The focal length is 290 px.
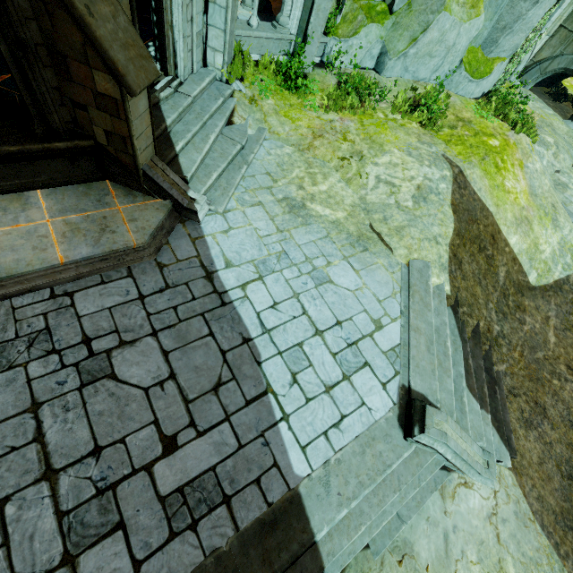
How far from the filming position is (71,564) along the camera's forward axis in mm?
3258

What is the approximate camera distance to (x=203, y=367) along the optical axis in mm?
4703

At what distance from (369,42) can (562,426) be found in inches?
510

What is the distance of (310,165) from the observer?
8.23 metres

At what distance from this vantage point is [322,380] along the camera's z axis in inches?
202

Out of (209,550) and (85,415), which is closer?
(209,550)

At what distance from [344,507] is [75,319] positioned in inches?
198

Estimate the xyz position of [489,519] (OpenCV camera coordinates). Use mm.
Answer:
(3816, 4388, 5391)

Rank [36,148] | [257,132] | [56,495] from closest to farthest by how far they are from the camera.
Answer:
[56,495], [36,148], [257,132]

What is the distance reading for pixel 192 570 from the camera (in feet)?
11.4

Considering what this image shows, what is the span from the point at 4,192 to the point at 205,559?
6.48m

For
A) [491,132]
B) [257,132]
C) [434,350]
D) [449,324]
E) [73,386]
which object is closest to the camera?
[73,386]

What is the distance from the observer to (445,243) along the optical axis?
7.88 meters

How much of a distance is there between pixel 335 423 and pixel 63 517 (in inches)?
149

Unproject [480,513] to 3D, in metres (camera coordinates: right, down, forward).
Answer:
(3.64, 4.26, 5.38)

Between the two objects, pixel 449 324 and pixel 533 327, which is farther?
pixel 533 327

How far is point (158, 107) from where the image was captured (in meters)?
6.60

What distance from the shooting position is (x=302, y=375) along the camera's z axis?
5074mm

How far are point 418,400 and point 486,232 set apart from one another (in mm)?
6426

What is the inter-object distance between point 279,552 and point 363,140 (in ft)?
32.2

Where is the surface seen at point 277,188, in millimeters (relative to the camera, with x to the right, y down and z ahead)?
(-242, -2521, 7367)

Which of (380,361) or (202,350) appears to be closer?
(202,350)

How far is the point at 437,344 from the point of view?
6352 millimetres
